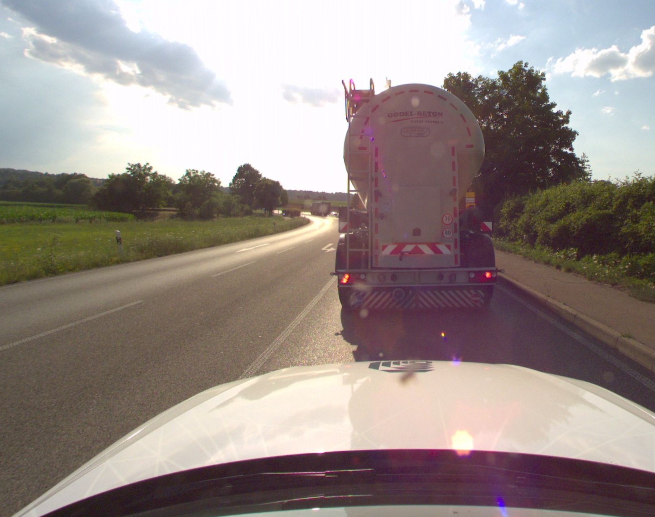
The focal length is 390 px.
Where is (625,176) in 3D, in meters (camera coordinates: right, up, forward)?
(7.92, 2.09, 9.00)

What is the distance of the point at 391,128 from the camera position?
6.01 meters

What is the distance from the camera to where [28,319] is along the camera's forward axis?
6823mm

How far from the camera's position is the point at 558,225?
10691 mm

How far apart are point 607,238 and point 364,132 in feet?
22.0

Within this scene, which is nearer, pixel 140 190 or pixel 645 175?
pixel 645 175

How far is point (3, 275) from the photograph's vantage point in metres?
10.6

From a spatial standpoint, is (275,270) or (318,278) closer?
(318,278)

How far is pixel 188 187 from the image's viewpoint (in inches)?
3094

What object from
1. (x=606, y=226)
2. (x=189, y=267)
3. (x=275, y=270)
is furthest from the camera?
(x=189, y=267)

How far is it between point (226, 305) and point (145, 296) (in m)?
1.90

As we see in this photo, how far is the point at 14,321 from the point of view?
6781 millimetres

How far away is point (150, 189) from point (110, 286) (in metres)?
74.4

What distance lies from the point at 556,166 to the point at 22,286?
25335 millimetres

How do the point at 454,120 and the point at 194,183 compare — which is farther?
the point at 194,183

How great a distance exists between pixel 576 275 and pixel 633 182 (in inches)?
127

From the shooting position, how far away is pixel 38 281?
10673mm

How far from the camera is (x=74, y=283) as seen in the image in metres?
10.1

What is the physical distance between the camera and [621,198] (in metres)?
8.49

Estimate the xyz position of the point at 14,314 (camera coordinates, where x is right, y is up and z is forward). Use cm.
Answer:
(-475, -79, 716)

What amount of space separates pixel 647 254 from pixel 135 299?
10.0m

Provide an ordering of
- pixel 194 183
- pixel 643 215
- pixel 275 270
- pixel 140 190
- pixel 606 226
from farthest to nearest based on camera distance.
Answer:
pixel 194 183
pixel 140 190
pixel 275 270
pixel 606 226
pixel 643 215

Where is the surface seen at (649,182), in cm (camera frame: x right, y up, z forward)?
(765, 174, 796)
